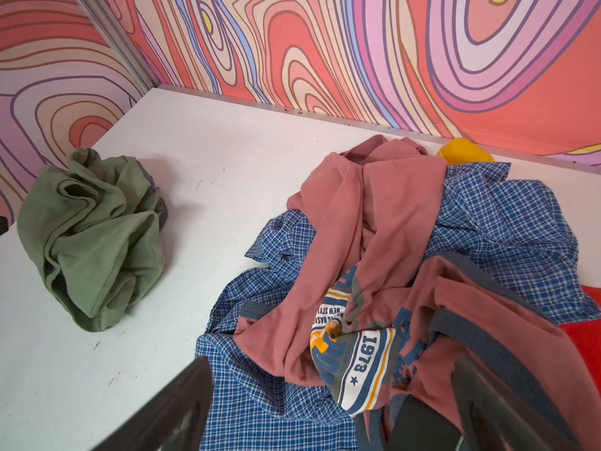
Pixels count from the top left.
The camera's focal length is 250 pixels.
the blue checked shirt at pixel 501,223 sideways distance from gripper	right 15.8 centimetres
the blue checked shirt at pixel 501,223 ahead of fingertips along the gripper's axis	14.0 centimetres
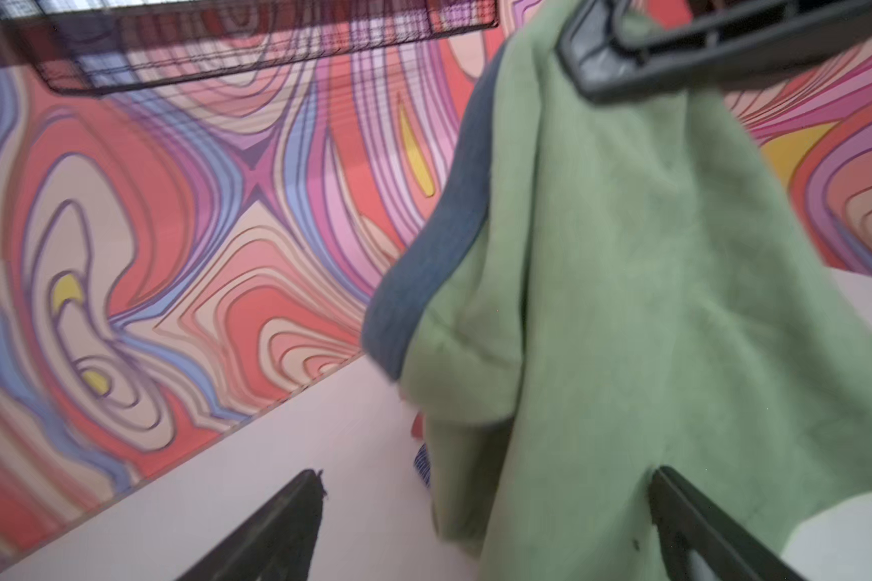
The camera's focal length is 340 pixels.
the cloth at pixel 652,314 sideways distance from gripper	right 4.6 centimetres
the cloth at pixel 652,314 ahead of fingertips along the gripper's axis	1.7 centimetres
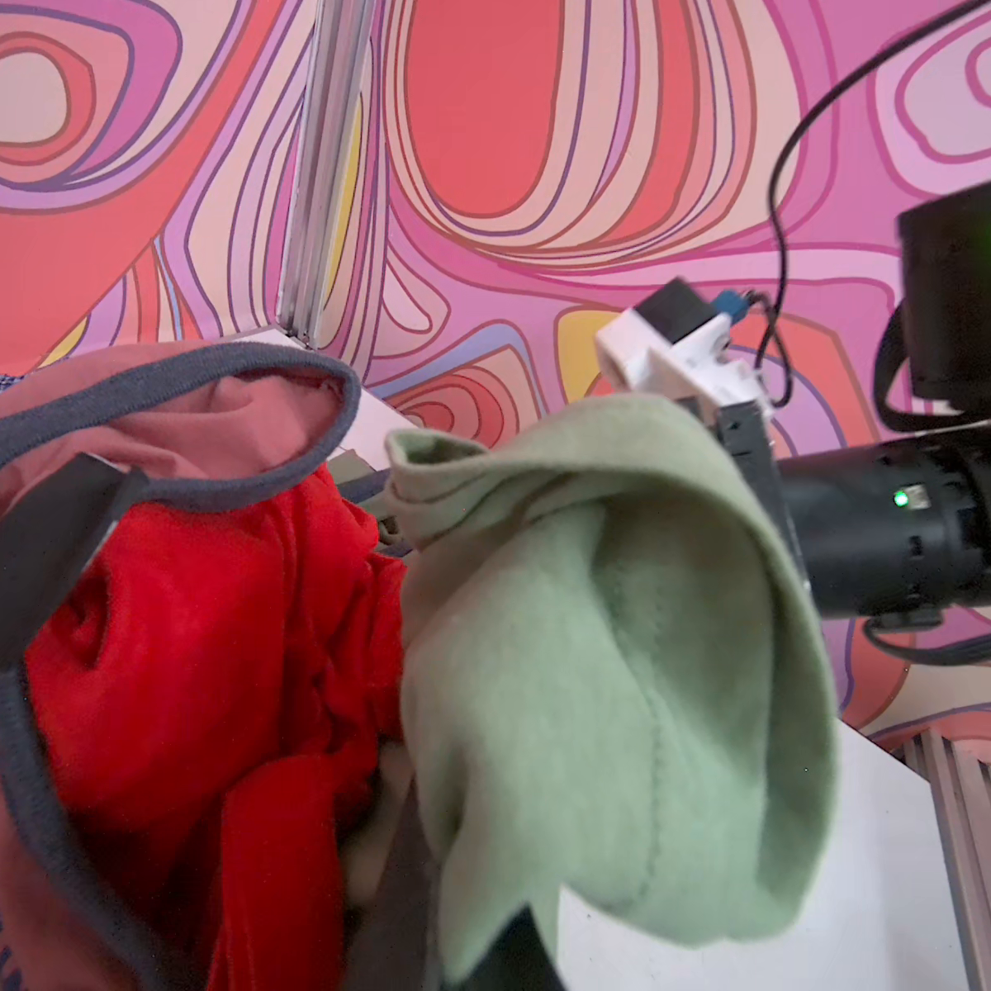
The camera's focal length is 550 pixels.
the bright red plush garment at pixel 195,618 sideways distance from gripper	left 5.0 centimetres
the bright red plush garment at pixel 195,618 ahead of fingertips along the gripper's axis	3.0 centimetres
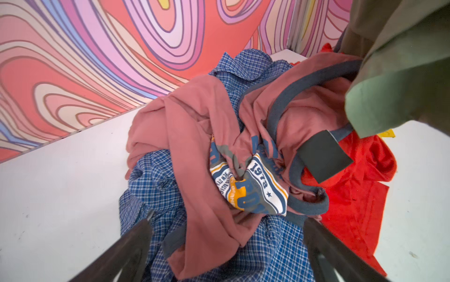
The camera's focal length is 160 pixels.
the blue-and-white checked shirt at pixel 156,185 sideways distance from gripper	left 8.3 centimetres
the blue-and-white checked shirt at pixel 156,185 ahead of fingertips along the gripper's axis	8.5 centimetres
